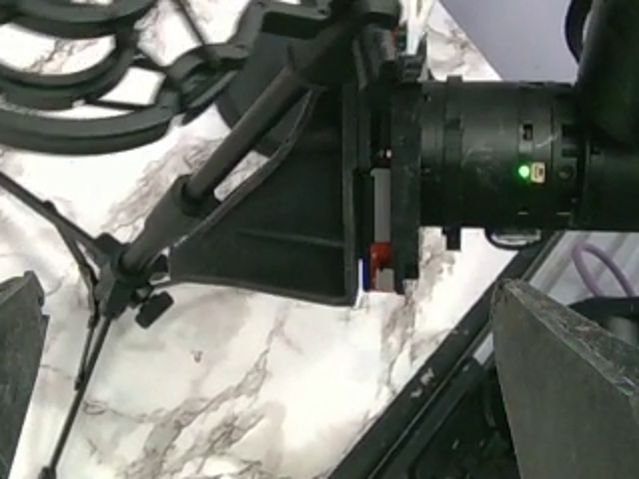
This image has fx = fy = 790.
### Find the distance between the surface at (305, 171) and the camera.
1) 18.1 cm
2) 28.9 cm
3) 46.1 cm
2

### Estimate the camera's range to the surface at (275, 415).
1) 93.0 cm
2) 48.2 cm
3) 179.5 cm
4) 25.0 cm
2

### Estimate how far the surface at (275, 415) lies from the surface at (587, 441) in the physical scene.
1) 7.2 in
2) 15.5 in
2

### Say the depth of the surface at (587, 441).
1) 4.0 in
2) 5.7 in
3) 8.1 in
1

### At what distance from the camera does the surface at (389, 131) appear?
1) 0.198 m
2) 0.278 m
2

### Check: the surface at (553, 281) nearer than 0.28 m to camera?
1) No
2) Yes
1

